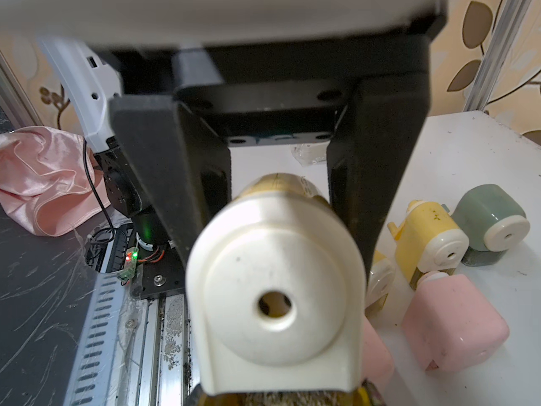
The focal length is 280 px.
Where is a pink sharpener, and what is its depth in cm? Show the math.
Position in the image: (455, 327)
Edges: (414, 354), (481, 293)
Apparent size = √((481 − 414)² + (354 − 293)²) = 91 px
Actual size ≈ 8.4 cm
Depth = focal length × actual size ÷ apparent size = 280 × 8.4 ÷ 91 = 25.8 cm
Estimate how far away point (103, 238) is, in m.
0.41
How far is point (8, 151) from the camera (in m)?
0.44
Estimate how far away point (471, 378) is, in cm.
28.0
